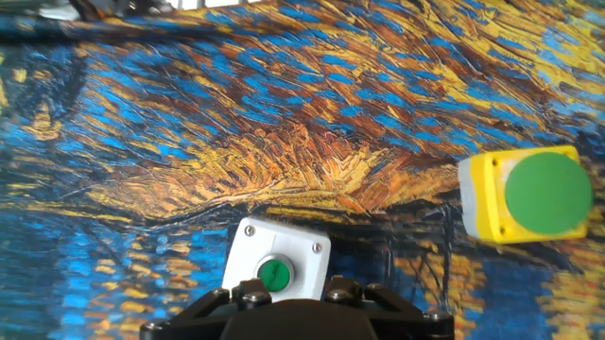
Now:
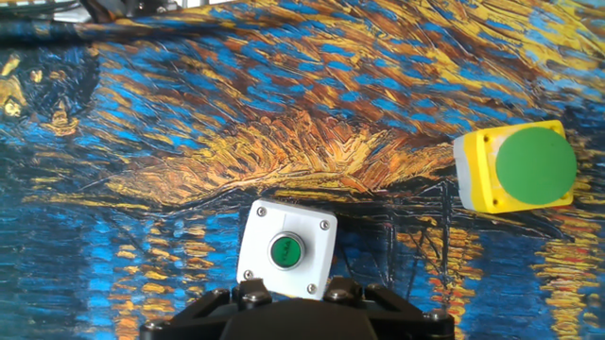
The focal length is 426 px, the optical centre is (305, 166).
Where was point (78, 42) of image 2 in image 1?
[65, 42]
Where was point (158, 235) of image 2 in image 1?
[139, 250]
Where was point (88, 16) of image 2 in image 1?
[76, 14]
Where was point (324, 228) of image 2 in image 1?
[317, 250]
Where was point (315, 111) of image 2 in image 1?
[313, 125]
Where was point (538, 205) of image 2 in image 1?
[548, 236]
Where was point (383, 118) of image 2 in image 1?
[384, 136]
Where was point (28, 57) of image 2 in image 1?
[12, 54]
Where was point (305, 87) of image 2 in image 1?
[304, 99]
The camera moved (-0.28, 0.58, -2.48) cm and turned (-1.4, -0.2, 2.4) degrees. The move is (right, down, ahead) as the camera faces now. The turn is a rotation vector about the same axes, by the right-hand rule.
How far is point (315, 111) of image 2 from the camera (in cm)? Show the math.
Same point in image 1: (313, 125)
Lens distortion: small
With the camera's turn undone = (313, 125) rotated by (1.4, 0.2, -2.4) degrees = (313, 114)
Parallax in y = 114 - 111 = 3 px, too small to triangulate
Estimated depth ≈ 42.1 cm
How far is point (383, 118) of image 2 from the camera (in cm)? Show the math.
Same point in image 1: (384, 136)
Lens distortion: small
With the camera's turn undone = (384, 136) rotated by (1.4, 0.2, -2.4) degrees = (384, 122)
Parallax in y = 122 - 118 = 4 px, too small to triangulate
Estimated depth ≈ 41.9 cm
